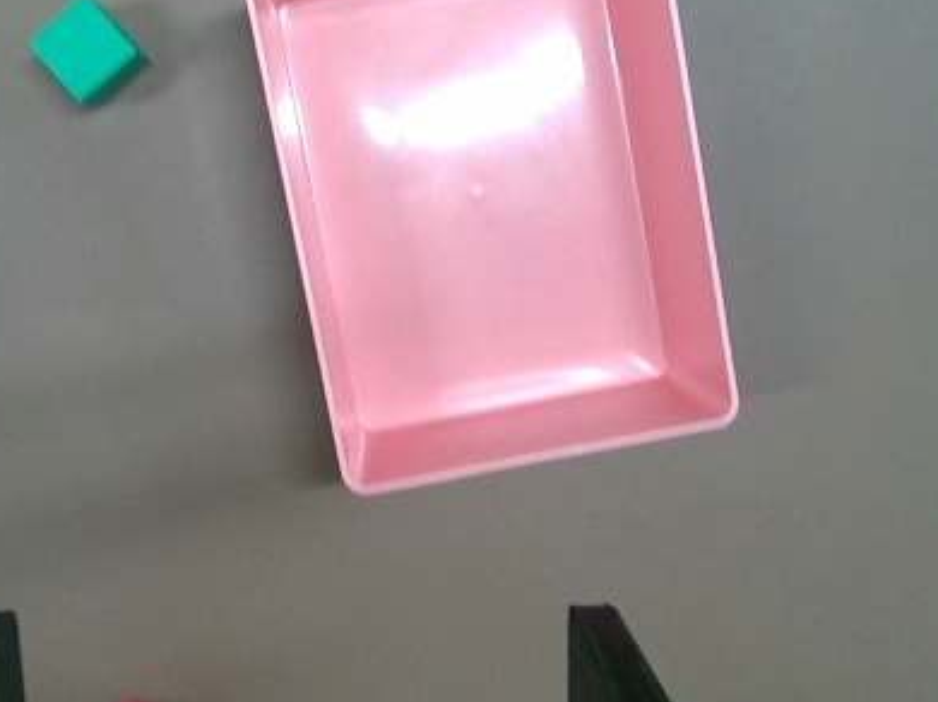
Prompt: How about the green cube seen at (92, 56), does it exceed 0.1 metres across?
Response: No.

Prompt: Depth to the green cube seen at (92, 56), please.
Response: Approx. 0.585 metres.

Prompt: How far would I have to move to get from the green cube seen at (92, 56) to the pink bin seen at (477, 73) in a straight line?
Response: Approx. 0.251 metres.

